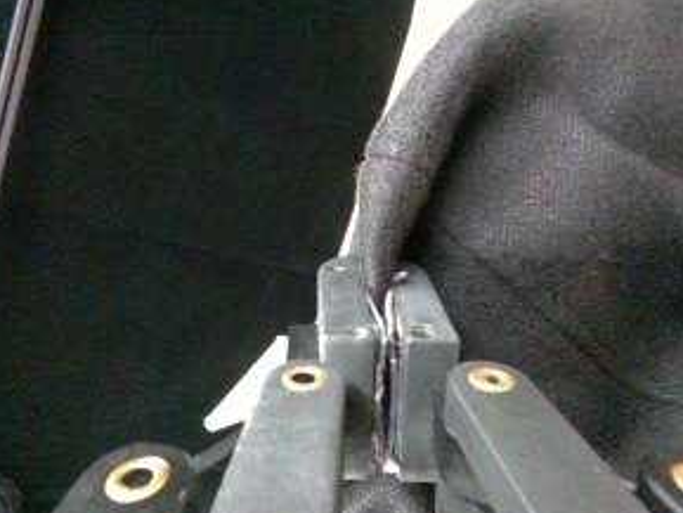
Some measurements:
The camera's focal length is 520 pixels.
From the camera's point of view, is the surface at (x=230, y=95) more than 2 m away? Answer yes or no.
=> No.
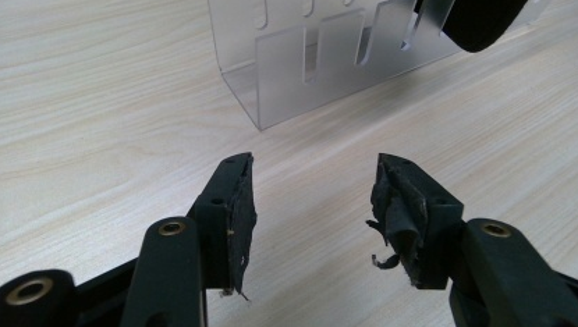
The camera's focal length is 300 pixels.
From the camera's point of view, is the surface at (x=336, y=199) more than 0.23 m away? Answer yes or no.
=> No.
